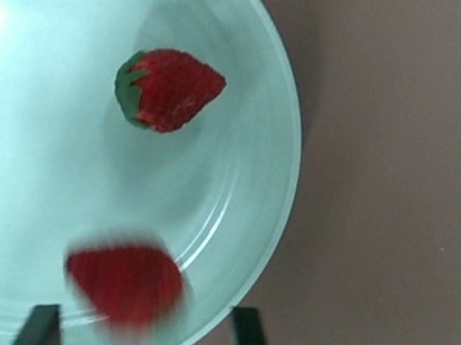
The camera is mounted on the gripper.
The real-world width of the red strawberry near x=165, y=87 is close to 0.032 meters.
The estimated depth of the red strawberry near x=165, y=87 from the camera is 0.205 meters.
